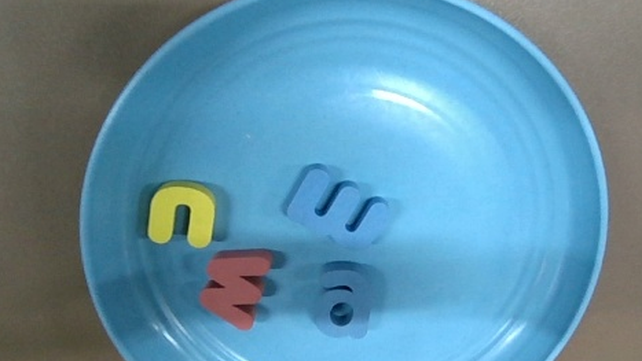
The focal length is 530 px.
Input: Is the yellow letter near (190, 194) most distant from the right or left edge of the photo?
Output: Right.
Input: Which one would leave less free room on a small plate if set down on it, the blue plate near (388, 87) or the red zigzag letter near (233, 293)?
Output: The blue plate.
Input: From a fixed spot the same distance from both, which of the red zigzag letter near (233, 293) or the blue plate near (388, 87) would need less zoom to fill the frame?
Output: The blue plate.
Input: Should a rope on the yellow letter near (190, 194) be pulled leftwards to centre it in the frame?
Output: No.
